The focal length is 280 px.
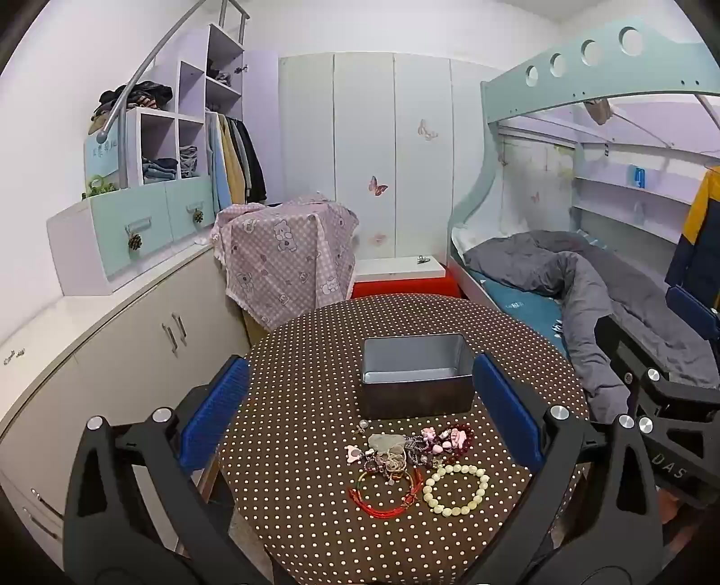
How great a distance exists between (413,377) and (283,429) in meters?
0.200

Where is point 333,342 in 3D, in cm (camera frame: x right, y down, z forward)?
(-4.9, 11.5, 48.7)

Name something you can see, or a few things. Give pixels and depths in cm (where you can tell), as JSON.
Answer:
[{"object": "round table", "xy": [314, 360], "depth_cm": 44.0}, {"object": "open grey metal box", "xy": [416, 375]}, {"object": "cream bead bracelet", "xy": [455, 488]}, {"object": "red cord bracelet", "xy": [386, 490]}, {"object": "dark red bead strand", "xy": [469, 433]}]

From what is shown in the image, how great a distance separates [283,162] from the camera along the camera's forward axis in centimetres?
164.5

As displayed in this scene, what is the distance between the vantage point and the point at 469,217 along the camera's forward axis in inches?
69.81

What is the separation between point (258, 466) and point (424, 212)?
1.766 m

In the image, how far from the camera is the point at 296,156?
5.366 ft

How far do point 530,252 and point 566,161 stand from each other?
40.38 inches

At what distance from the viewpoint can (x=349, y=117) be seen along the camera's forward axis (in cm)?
155.6

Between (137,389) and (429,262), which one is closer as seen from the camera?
(137,389)

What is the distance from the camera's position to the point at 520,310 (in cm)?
105.6

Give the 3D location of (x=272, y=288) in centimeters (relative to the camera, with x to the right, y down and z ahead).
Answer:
(-38.9, 4.7, 117.6)

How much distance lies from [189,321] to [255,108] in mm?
1356

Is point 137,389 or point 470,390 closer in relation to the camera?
point 470,390

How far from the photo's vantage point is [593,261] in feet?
3.614

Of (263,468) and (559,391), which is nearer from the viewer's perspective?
(263,468)

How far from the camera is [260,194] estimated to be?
1523 mm

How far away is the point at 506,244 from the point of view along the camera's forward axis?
152.1cm
